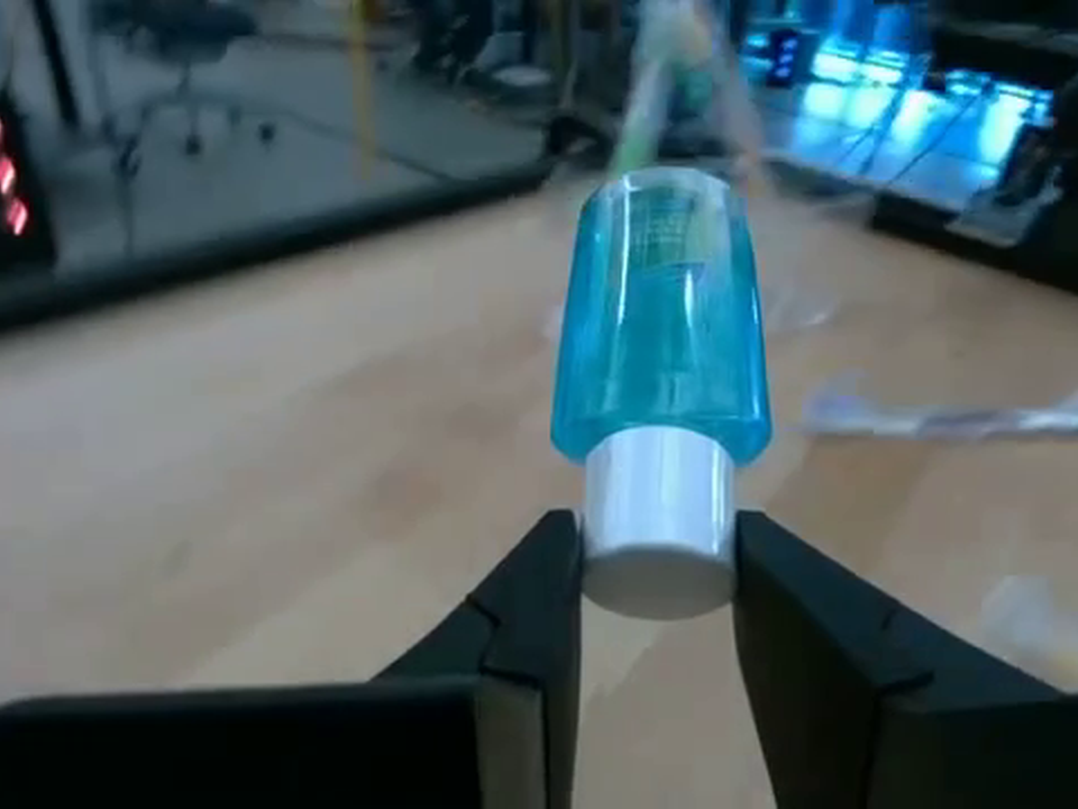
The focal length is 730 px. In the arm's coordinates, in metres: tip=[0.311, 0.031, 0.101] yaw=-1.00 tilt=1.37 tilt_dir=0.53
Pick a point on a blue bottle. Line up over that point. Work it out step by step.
Blue bottle: pixel (663, 403)
Where the gripper would land: (659, 539)
Offset right in the picture ~ -0.003 m
Offset up in the picture ~ 0.006 m
Picture right, in the arm's axes = (cos(yaw), sin(yaw)) = (cos(-1.00), sin(-1.00)) = (0.540, -0.841)
Picture up, in the arm's axes = (-sin(yaw), cos(yaw)) = (0.841, 0.540)
Move = offset right * picture right + offset up * picture up = -0.003 * (0.540, -0.841) + 0.006 * (0.841, 0.540) = (0.003, 0.006) m
Target = tip + move = (0.311, 0.031) + (0.003, 0.006) = (0.314, 0.037) m
Distance to move = sqrt(0.003**2 + 0.006**2) = 0.007 m
Lined up before moving (within 0.02 m)? 0.007 < 0.02, so yes
